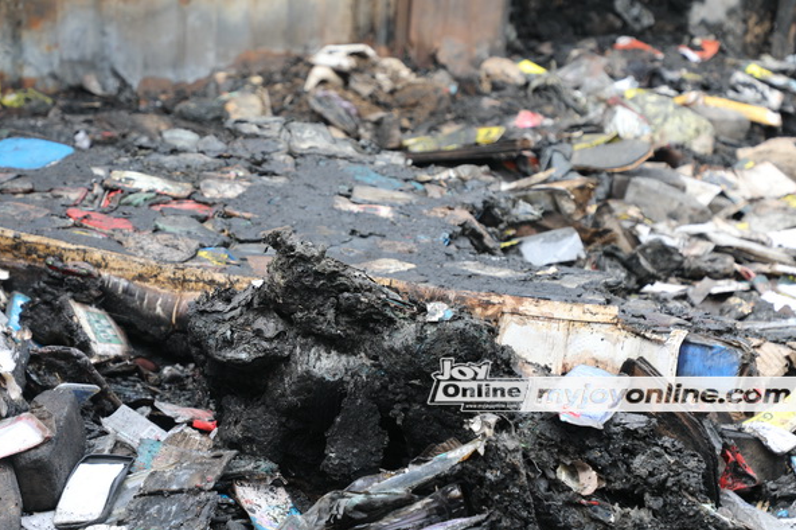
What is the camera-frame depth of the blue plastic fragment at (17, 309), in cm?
486.3
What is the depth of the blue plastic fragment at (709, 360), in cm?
424.2
